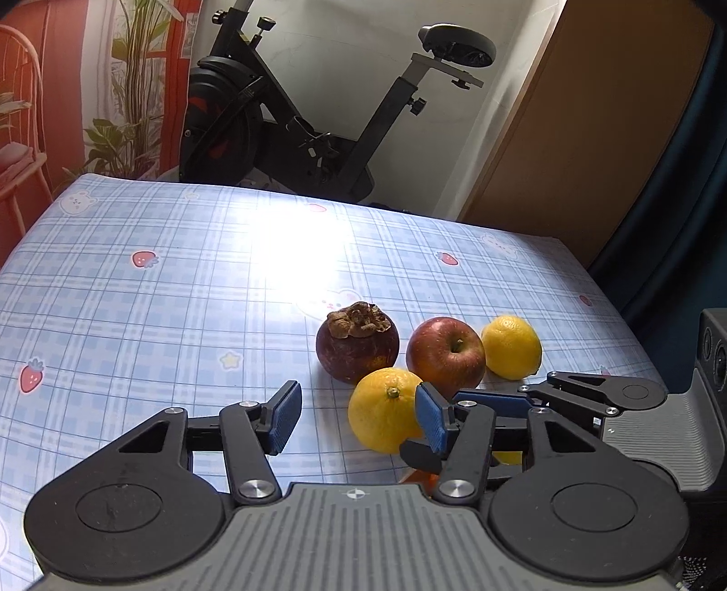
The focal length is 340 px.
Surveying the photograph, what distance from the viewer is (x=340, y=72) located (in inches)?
40.62

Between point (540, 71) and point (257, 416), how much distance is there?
0.661 meters

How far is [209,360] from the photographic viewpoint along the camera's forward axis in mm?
236

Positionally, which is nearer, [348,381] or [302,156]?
[348,381]

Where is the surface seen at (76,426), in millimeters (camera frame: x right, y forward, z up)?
(-192, 163, -82)

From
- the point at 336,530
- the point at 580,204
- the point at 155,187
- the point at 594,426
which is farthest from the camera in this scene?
the point at 580,204

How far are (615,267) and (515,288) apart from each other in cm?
39.5

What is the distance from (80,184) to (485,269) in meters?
0.582

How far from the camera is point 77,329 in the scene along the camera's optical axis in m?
0.209

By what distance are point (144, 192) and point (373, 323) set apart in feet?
1.141

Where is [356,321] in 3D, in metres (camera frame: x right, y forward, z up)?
(0.001, 0.226, -0.010)

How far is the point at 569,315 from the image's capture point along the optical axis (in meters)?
0.422

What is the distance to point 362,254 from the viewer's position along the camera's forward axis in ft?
1.239

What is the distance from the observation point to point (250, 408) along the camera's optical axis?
9.8cm

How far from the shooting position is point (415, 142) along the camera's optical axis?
1.162 metres

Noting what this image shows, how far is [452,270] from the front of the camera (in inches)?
16.03

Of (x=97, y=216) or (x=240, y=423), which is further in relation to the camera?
(x=97, y=216)

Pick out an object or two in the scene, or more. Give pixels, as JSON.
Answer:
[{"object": "exercise bike", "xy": [341, 155]}]
